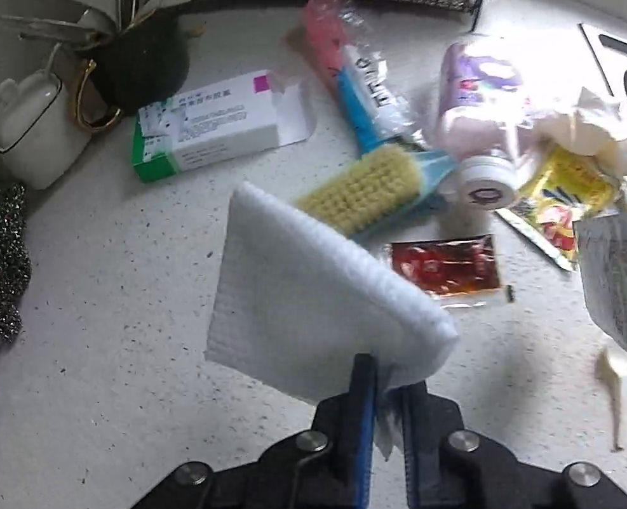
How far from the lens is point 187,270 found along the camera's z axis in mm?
245

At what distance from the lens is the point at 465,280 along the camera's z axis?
0.734ft

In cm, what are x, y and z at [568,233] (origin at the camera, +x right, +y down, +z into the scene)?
(17.2, -1.6, 22.3)

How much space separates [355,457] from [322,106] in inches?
10.25

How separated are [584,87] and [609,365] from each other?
0.652ft

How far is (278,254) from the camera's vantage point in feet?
0.417

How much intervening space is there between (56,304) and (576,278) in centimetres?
37.5

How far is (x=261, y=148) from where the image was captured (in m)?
0.268

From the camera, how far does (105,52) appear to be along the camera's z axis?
0.227m

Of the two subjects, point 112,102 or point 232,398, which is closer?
point 232,398

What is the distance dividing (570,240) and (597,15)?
1.217 feet

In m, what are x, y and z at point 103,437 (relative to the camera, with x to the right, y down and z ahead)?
(-0.146, 0.117, 0.210)

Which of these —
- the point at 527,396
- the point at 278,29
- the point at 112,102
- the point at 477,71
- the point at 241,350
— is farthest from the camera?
the point at 278,29

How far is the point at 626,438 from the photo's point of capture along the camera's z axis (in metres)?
0.175

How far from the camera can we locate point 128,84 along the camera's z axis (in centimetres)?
25.8

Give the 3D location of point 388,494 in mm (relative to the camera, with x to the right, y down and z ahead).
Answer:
(37, 136, 187)

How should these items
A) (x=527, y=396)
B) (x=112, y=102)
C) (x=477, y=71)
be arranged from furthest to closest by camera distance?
(x=112, y=102)
(x=477, y=71)
(x=527, y=396)

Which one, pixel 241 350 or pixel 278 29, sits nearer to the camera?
pixel 241 350

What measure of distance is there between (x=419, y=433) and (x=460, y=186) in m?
0.171

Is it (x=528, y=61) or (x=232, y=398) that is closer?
(x=232, y=398)

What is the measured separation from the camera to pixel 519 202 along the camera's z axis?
235 millimetres

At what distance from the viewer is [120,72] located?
24.5cm

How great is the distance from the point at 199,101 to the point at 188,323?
15.7 cm
